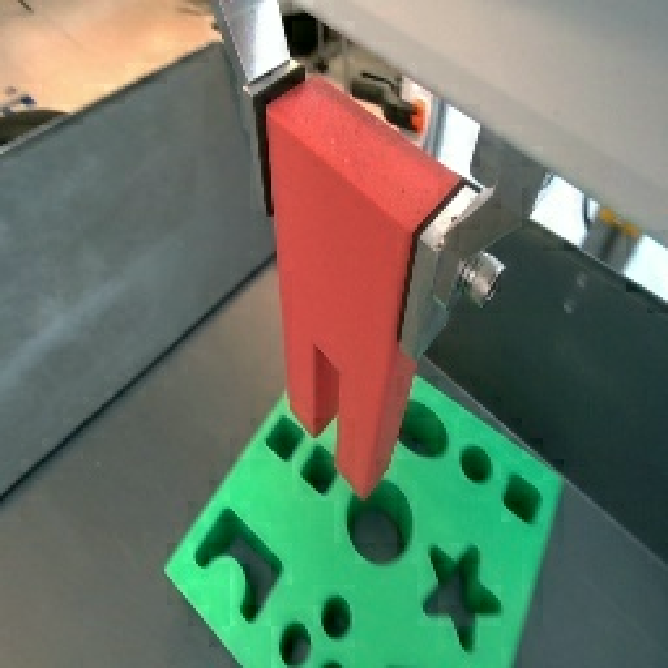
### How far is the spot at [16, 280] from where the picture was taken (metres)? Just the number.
0.398

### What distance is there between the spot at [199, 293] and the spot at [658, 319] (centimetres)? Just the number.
44.1

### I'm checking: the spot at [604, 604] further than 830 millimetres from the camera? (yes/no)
no

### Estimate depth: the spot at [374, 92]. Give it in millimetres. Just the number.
468

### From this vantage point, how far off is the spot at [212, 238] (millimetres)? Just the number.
499

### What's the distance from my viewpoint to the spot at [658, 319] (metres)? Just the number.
0.302

